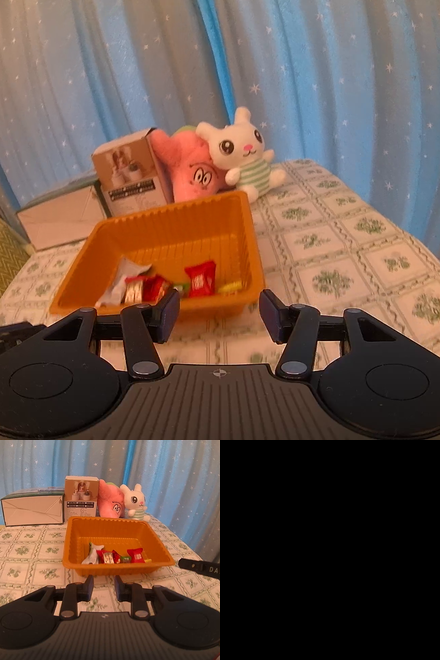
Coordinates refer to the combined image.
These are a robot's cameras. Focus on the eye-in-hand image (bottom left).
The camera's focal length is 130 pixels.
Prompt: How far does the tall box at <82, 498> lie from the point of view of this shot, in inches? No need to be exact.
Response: Roughly 18 inches.

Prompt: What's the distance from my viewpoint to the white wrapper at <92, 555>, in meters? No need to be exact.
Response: Looks like 0.32 meters.

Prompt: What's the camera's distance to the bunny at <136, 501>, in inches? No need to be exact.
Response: I'd say 20 inches.

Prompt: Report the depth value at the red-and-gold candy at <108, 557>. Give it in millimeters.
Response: Its depth is about 318 millimeters.

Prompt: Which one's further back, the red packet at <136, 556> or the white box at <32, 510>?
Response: It's the white box.

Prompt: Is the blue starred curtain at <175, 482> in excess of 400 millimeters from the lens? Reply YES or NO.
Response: YES.

